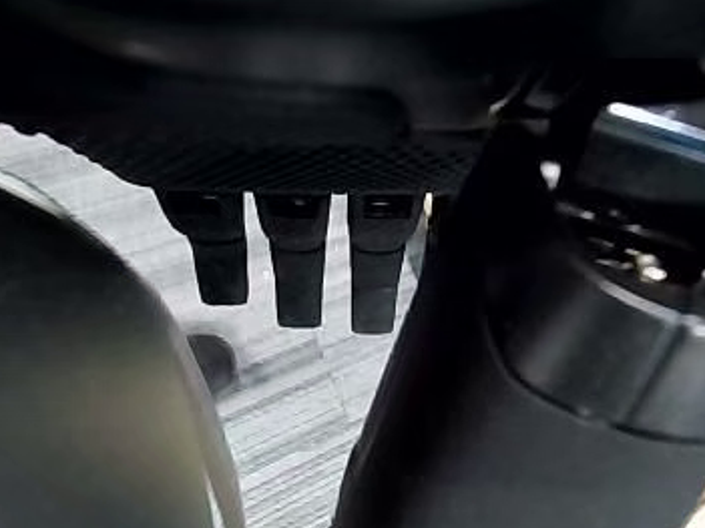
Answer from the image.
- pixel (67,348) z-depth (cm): 6.5
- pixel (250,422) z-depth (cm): 57.2
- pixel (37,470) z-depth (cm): 5.9
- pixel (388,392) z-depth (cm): 6.8
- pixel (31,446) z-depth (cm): 5.9
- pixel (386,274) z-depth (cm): 16.9
